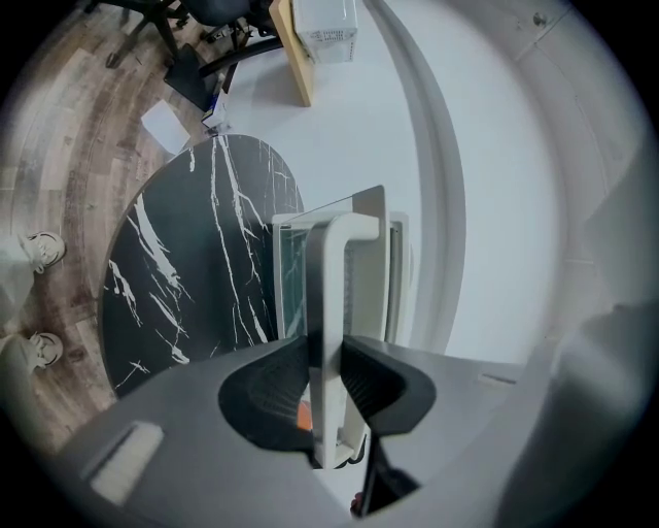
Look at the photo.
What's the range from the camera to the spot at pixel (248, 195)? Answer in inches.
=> Estimated at 9.0 inches.
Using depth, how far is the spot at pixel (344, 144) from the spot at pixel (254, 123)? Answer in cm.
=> 58.8 centimeters
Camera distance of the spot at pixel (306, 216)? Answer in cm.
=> Roughly 26.6 centimeters.
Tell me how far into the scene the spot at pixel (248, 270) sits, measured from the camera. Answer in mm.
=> Roughly 233 millimeters.
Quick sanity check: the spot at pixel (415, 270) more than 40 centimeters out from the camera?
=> yes
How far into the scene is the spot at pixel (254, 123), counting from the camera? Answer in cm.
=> Somewhere near 72.3 centimeters.
